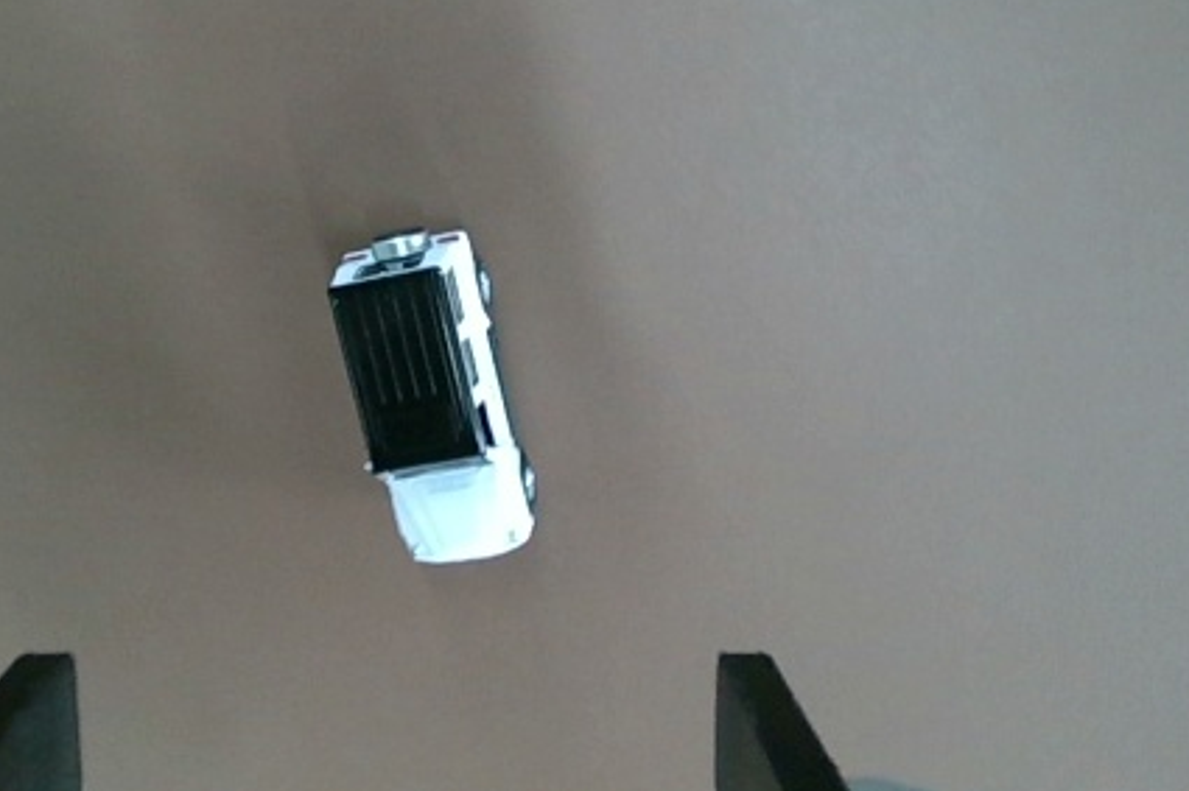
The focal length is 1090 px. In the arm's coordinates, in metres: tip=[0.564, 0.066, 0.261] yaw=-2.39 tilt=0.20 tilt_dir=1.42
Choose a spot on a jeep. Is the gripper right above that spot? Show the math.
Jeep: pixel (435, 398)
Going straight down, the gripper lands at: (549, 280)
Gap right in the image ≈ -0.036 m
Gap up in the image ≈ -0.031 m
Image right, in the arm's axes = (cos(yaw), sin(yaw)) = (cos(-2.39), sin(-2.39)) = (-0.731, -0.683)
Image up, in the arm's axes = (-sin(yaw), cos(yaw)) = (0.683, -0.731)
Move = gap right · image right + gap up · image up = -0.036 · (-0.731, -0.683) + (-0.031) · (0.683, -0.731) = (0.005, 0.047) m
Target = tip + move = (0.564, 0.066) + (0.005, 0.047) = (0.569, 0.113) m
Length of the move = √(0.005² + 0.047²) = 0.047 m
Lined up (within 0.02 m)? 0.047 ≥ 0.02, so no
